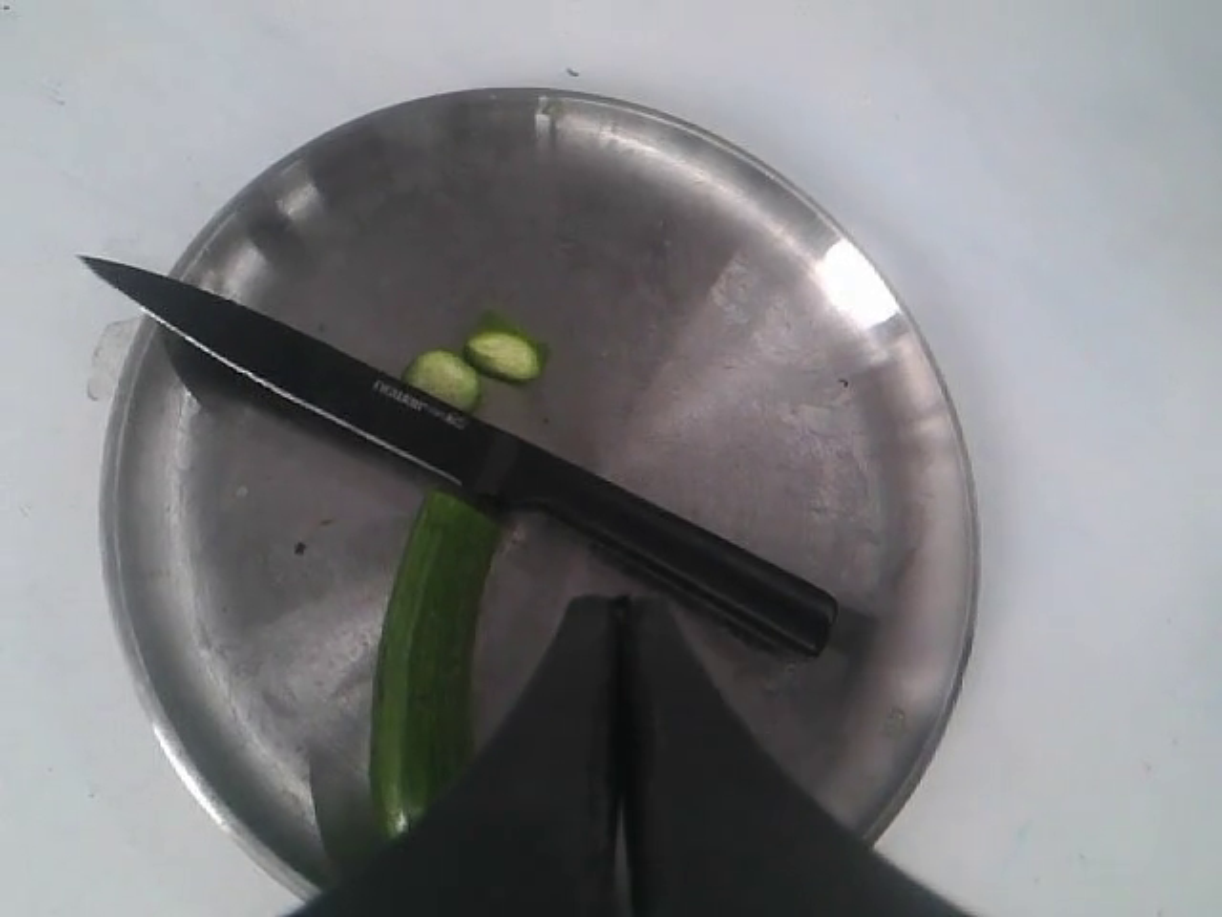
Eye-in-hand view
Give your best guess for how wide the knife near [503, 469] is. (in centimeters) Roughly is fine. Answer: About 2 centimetres
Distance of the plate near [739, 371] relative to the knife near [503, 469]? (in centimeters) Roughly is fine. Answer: About 9 centimetres
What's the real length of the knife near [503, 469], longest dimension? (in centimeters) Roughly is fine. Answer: About 24 centimetres
